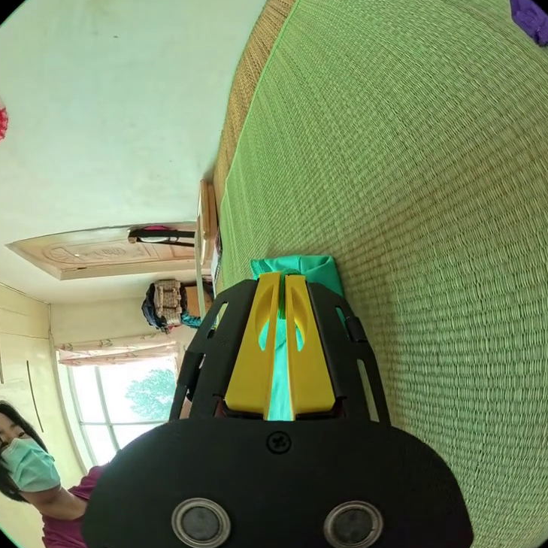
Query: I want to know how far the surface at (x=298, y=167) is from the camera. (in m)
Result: 0.27 m.
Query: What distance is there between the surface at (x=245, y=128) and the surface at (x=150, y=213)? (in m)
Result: 1.05 m.
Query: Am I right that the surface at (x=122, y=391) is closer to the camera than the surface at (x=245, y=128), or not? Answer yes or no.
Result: No.
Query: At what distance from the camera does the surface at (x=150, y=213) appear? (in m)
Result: 1.22 m.
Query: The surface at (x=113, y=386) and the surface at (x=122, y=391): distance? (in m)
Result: 0.18 m.
